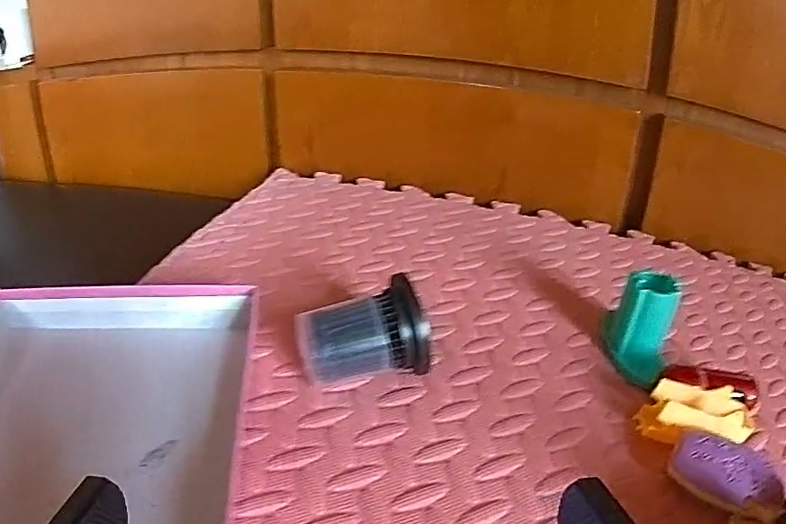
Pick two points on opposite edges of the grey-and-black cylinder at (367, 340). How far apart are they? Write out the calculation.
Real span: about 6.8 cm
Edges: (304, 367), (426, 317)
Apparent span = sqrt((426 - 304)^2 + (367 - 317)^2) = 132 px
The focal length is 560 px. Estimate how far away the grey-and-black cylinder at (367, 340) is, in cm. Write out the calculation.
Depth = focal length * real span / apparent span = 560 * 6.8 / 132 = 28.8 cm
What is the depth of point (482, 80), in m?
0.47
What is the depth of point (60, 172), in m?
0.71
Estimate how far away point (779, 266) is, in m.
0.43
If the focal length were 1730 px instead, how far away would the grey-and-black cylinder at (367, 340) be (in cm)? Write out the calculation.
Depth = focal length * real span / apparent span = 1730 * 6.8 / 132 = 89.1 cm
